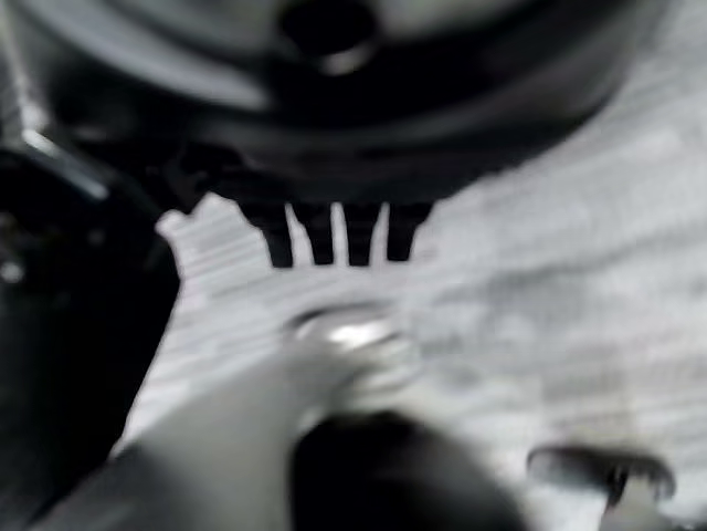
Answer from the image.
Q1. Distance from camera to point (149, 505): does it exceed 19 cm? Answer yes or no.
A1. No.

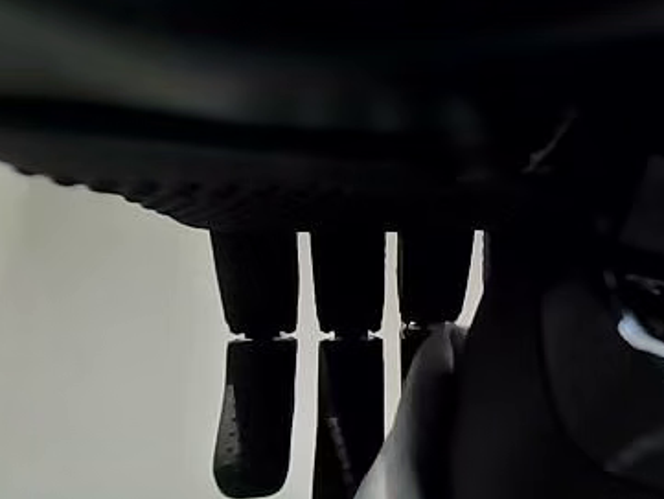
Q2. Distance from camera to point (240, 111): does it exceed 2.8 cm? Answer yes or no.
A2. Yes.

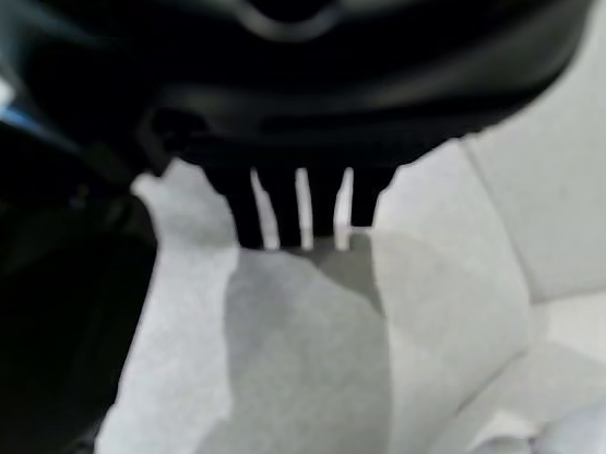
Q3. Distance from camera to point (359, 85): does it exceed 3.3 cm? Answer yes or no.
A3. Yes.

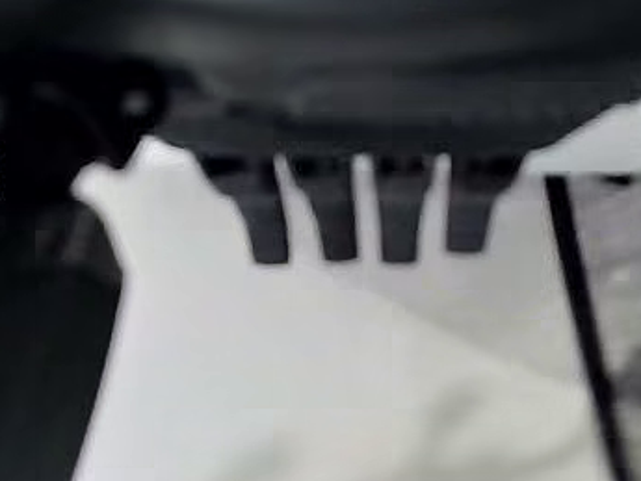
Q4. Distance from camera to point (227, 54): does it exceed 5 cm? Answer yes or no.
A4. Yes.

